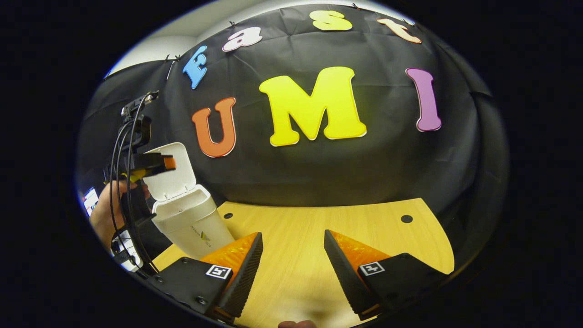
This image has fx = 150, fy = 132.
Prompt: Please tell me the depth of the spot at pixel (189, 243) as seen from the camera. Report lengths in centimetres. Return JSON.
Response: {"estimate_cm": 27.4}

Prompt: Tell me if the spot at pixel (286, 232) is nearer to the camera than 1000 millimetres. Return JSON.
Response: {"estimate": true}

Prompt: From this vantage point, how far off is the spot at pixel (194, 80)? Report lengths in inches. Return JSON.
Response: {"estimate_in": 20.2}

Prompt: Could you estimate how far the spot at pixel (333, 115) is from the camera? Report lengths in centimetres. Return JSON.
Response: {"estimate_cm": 45.4}

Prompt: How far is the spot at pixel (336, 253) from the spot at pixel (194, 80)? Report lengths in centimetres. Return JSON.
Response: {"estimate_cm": 93.4}

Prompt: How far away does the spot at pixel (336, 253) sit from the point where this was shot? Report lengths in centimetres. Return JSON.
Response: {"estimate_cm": 10.0}

